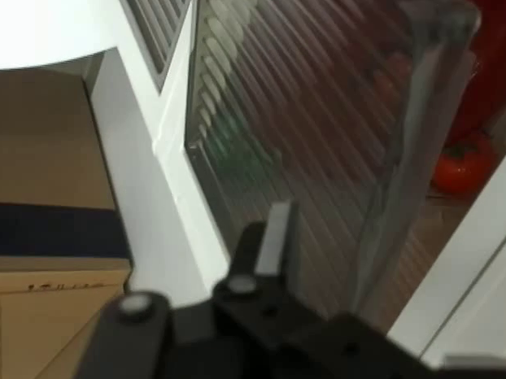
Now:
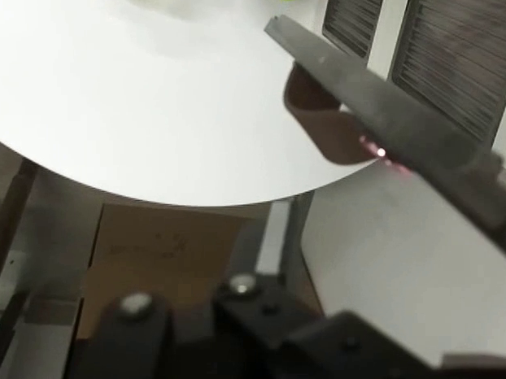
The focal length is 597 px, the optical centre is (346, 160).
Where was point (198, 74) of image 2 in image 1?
out of view
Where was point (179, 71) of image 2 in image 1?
out of view
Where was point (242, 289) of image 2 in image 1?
on the gripper
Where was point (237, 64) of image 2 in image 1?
out of view
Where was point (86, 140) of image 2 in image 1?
out of view
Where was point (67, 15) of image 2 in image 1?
out of view
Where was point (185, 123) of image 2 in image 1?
out of view
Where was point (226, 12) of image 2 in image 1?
out of view
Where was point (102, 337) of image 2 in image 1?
on the gripper
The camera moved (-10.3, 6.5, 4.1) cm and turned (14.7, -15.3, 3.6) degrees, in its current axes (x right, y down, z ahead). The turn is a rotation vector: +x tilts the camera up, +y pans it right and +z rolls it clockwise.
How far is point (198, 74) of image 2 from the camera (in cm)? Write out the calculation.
Match in image 1: out of view, so can't triangulate
Depth ≈ 85.4 cm
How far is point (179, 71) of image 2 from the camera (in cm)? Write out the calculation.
Match in image 1: out of view, so can't triangulate
Depth ≈ 84.7 cm
